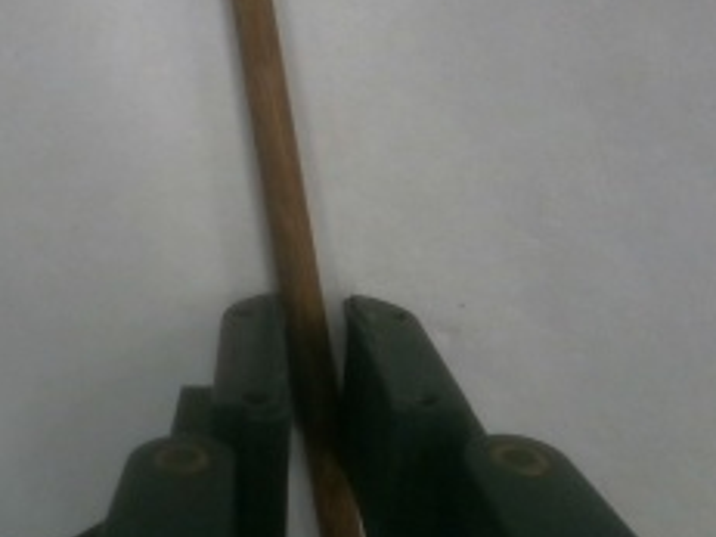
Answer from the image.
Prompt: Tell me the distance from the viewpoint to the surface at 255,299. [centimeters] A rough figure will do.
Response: Roughly 10 centimeters

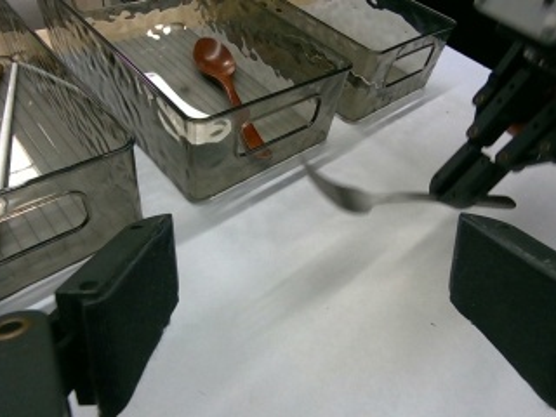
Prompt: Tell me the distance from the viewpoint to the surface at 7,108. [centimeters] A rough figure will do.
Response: Roughly 31 centimeters

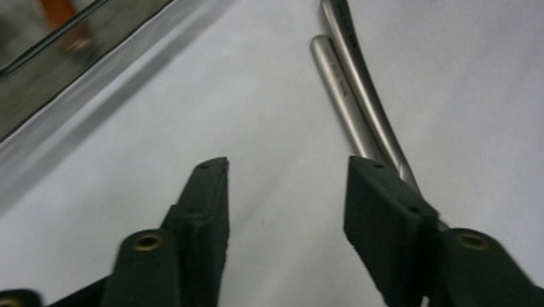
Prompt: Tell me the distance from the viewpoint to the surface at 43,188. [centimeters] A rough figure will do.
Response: Roughly 14 centimeters

